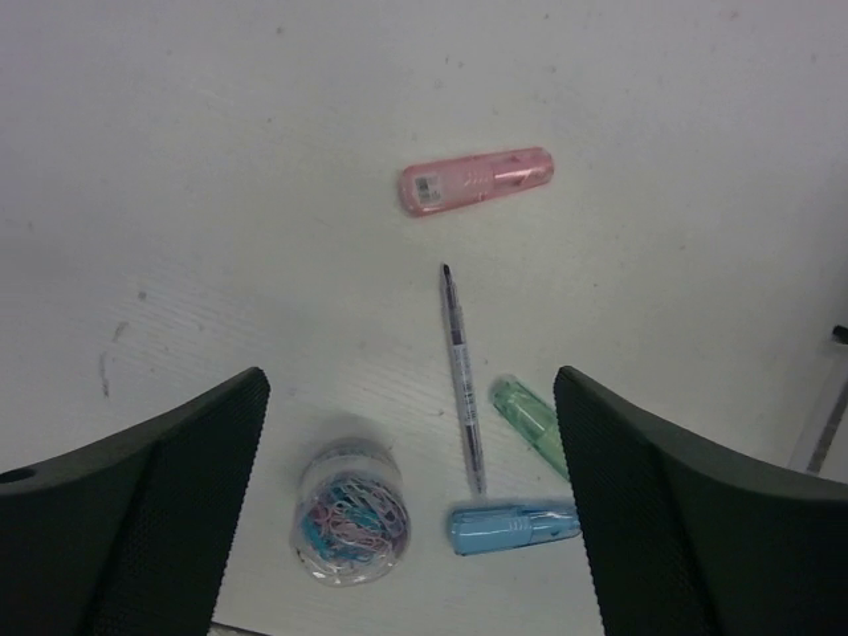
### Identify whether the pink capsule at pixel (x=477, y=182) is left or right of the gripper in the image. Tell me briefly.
Easy: right.

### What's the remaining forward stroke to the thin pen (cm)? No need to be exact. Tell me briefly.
I'd say 9 cm.

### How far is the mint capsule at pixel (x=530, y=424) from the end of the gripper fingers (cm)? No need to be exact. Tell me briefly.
17 cm in a straight line.

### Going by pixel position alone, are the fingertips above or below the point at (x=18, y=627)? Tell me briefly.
In the camera image, the fingertips are above the point at (x=18, y=627).

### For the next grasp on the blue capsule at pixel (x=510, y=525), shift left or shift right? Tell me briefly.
Right!

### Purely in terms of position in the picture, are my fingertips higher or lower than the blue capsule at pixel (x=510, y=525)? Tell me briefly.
In the picture, the fingertips appear higher than the blue capsule at pixel (x=510, y=525).

